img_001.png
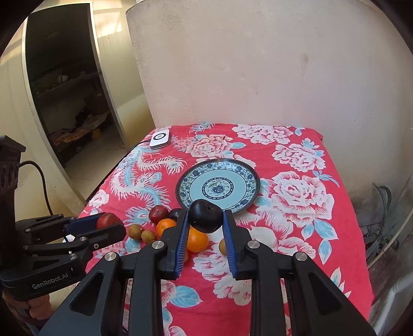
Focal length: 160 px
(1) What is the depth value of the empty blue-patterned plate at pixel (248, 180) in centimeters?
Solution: Somewhere near 28.1 cm.
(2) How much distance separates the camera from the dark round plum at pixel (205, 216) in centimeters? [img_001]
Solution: About 11.0 cm from the camera.
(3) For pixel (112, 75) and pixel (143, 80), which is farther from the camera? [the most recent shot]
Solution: Looks like pixel (112, 75).
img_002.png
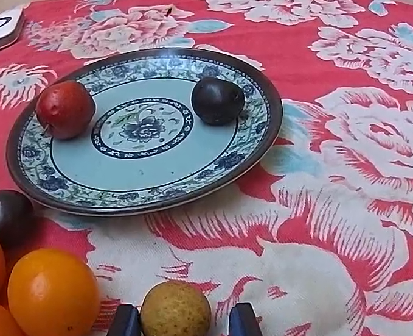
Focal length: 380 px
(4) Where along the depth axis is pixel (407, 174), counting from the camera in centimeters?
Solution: I'd estimate 17.1 cm.
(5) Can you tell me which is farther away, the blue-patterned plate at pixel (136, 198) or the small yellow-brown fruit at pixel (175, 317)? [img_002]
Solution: The blue-patterned plate.
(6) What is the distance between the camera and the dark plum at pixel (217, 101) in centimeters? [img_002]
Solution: Roughly 18.8 cm.
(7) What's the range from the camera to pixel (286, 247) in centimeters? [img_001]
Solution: It's about 18.0 cm away.
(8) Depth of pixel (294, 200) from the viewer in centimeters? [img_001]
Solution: Roughly 23.5 cm from the viewpoint.
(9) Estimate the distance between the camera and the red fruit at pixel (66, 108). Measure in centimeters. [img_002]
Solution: Approximately 18.3 cm.
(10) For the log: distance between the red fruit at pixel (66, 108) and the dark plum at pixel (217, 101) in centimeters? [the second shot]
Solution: About 7.8 cm apart.
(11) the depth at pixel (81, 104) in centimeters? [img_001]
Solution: 234.2 cm or so.
